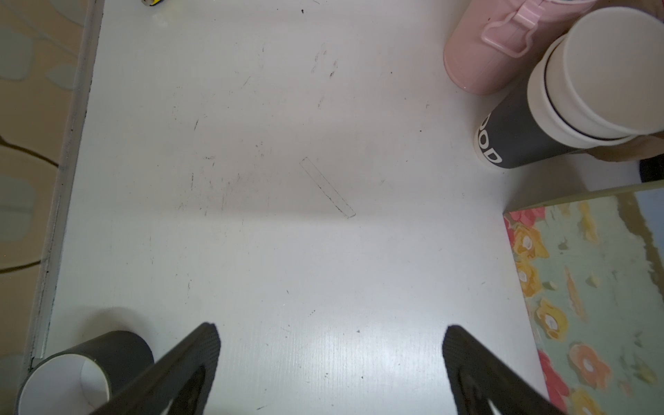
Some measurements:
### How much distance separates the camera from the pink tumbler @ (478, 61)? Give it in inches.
roughly 10.0 in

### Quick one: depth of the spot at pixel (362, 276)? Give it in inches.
roughly 10.5 in

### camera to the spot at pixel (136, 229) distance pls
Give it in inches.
roughly 10.9 in

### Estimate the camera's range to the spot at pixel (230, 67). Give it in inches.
roughly 11.9 in

